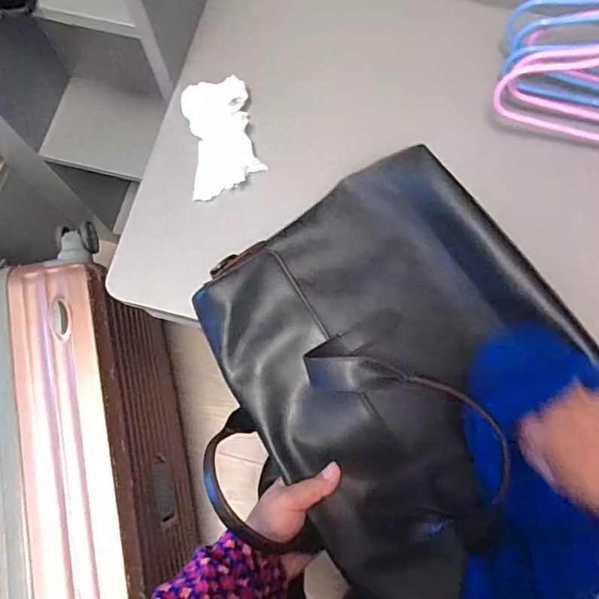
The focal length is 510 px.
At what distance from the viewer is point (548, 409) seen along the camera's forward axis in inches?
16.40

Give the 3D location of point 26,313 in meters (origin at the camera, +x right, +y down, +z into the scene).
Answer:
(-0.438, 0.022, 0.816)

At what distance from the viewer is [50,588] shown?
2.425ft

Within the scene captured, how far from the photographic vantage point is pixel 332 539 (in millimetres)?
464

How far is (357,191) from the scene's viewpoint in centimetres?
52.4

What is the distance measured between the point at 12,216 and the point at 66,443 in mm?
509

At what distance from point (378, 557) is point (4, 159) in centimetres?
96.8

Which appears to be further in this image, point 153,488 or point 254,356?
point 153,488

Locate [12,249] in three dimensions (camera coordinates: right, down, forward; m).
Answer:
(-0.580, -0.101, 1.025)

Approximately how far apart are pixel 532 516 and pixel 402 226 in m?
0.289

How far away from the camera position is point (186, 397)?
4.146 ft

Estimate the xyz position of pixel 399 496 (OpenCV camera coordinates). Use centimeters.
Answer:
(9.2, 18.1, 46.7)

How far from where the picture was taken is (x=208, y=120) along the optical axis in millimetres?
573

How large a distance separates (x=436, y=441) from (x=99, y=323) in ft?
1.953

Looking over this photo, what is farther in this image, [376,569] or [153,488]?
[153,488]

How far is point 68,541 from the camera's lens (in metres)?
0.739

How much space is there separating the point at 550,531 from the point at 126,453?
2.060 ft

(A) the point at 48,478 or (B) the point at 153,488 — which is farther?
(B) the point at 153,488

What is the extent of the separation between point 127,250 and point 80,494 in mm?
408

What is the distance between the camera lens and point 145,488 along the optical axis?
0.885m

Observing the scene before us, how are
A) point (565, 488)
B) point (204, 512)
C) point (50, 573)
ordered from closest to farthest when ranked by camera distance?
point (565, 488) → point (50, 573) → point (204, 512)

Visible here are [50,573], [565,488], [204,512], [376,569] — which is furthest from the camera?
[204,512]

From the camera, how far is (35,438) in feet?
2.556
